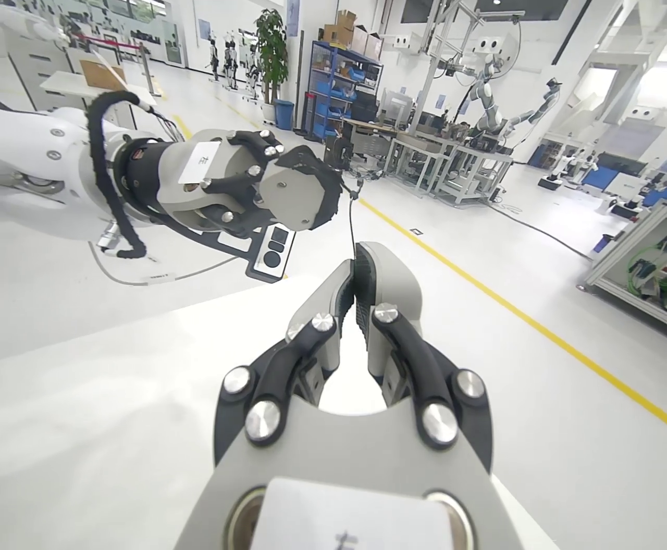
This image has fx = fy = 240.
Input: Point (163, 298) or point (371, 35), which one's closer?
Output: point (163, 298)
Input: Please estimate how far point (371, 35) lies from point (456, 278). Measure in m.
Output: ~4.90 m
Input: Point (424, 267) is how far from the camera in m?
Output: ~2.06 m
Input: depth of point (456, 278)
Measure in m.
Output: ~2.06 m
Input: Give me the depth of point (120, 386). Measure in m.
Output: ~0.33 m
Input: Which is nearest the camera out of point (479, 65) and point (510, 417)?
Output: point (510, 417)
